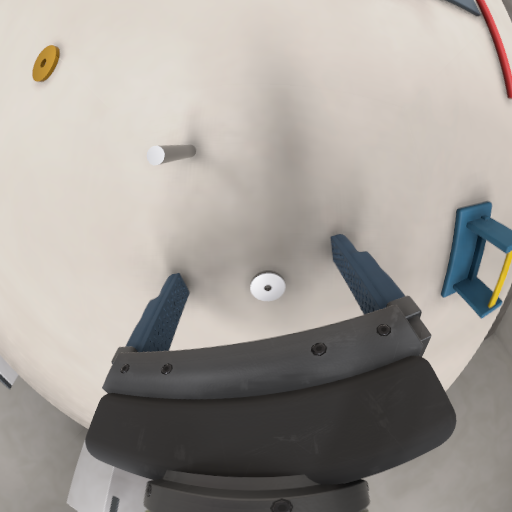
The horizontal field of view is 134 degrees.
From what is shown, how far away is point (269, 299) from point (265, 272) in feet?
0.080

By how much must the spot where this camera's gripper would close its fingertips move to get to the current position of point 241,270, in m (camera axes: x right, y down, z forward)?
(-0.010, 0.003, 0.004)

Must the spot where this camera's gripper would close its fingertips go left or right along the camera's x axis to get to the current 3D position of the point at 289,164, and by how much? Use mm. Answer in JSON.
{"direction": "right", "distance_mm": 21}

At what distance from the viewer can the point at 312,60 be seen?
9.0cm

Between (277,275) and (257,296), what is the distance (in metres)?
0.024

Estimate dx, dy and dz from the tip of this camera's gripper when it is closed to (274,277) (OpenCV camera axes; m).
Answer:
(0.014, 0.008, 0.003)

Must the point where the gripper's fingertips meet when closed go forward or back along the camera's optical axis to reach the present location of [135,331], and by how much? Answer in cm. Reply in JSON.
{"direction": "back", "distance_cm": 5.0}

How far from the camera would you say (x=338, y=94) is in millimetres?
100

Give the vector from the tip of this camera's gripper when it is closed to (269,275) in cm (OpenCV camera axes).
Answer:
(1.0, 0.6, 0.2)

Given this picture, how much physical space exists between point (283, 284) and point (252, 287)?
0.023 m

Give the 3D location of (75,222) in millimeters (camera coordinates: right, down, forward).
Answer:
(-151, -28, 137)

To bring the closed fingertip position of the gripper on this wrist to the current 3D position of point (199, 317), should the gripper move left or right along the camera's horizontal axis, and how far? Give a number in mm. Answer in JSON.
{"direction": "left", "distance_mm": 49}

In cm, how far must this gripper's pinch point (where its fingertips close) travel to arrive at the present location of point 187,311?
7.5

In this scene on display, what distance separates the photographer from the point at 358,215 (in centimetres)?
13.8

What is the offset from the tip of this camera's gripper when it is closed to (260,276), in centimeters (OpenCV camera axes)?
(0.4, 0.7, 0.2)

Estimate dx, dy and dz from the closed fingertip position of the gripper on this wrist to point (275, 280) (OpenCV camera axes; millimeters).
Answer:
(15, 10, 4)

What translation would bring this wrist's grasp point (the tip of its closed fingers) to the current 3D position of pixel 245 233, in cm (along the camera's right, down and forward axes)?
(-0.6, -2.3, -0.9)

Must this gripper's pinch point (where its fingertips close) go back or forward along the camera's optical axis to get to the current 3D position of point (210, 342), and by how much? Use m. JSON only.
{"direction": "forward", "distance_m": 0.044}

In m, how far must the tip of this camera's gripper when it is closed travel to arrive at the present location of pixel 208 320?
0.070

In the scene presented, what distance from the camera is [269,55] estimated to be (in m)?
0.090
